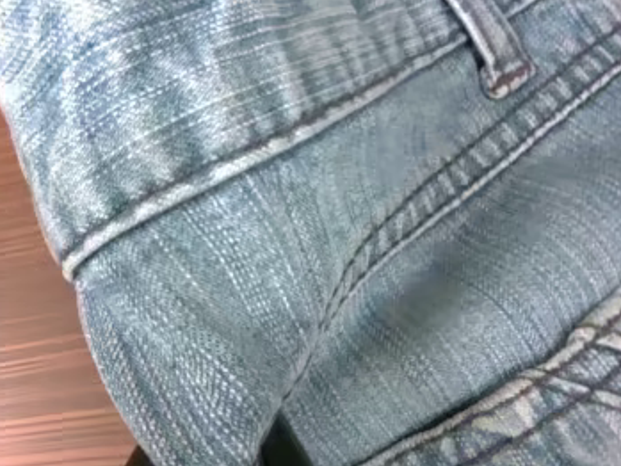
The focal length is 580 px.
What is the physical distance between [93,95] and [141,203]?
0.038 m

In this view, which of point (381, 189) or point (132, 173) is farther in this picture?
point (381, 189)

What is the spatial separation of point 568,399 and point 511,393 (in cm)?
1.6

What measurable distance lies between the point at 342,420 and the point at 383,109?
102 mm

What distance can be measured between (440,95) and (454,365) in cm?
9.1

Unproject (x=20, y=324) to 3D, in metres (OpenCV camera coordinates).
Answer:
(-0.108, 0.034, 0.203)

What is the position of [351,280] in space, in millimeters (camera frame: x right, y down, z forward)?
(12, 15, 187)

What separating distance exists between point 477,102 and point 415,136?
0.026m

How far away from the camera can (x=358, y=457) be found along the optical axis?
18.2cm

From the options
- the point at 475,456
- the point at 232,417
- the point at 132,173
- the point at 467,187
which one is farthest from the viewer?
the point at 467,187

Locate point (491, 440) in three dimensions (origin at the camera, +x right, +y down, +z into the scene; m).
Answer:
(0.053, 0.061, 0.181)

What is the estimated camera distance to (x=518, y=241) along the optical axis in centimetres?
19.3

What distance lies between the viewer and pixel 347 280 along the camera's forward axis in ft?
0.610

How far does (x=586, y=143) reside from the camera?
8.12 inches

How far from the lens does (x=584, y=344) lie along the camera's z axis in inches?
7.35

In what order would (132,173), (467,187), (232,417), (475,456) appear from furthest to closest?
(467,187)
(475,456)
(132,173)
(232,417)

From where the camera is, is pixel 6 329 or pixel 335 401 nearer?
pixel 335 401

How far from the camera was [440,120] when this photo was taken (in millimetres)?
205

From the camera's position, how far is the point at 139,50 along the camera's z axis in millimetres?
168

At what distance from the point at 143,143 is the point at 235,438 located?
107 millimetres

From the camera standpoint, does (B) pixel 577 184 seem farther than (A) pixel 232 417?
Yes

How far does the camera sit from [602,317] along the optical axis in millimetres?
189

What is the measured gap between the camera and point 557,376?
7.28 inches
